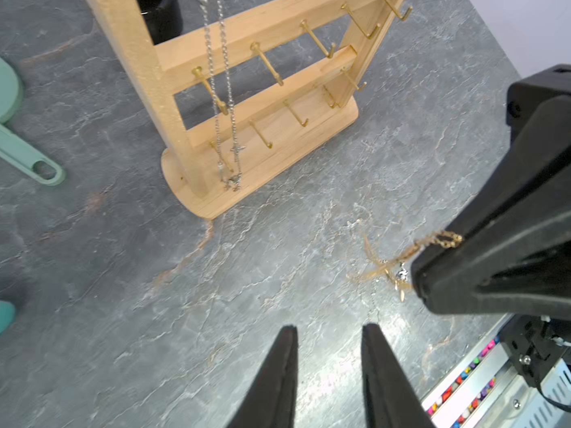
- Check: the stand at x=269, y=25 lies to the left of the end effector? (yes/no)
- yes
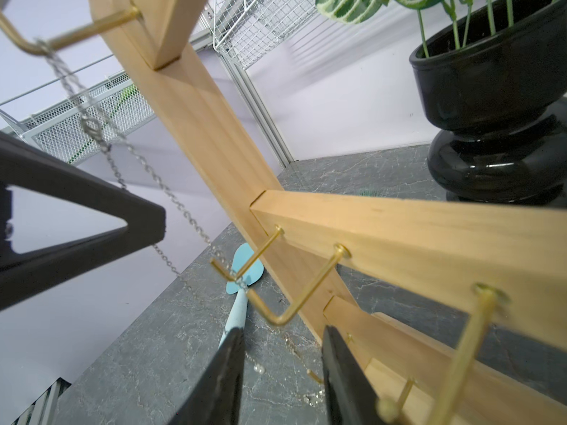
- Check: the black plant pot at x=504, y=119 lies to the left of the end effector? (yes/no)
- no
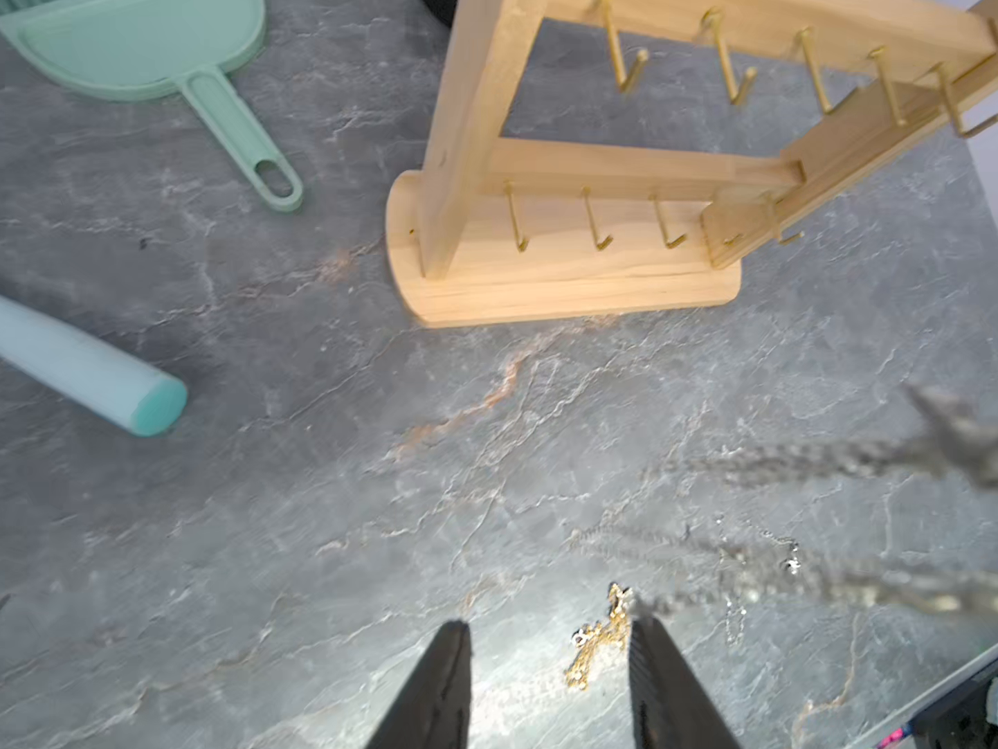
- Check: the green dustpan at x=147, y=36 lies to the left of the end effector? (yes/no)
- yes
